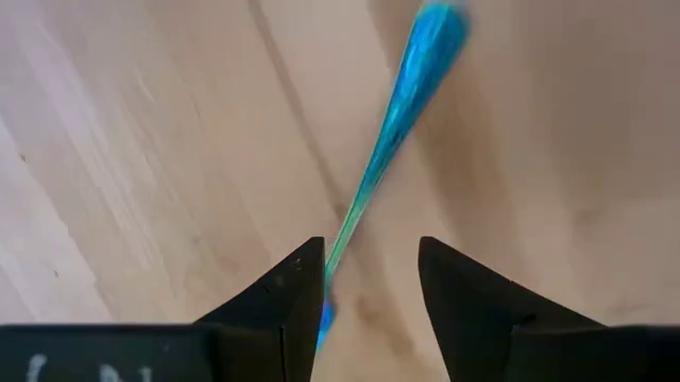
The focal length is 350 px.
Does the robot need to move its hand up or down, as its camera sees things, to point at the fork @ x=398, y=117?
up
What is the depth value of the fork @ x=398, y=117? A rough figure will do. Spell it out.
fifteen centimetres
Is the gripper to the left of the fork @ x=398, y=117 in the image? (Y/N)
Y
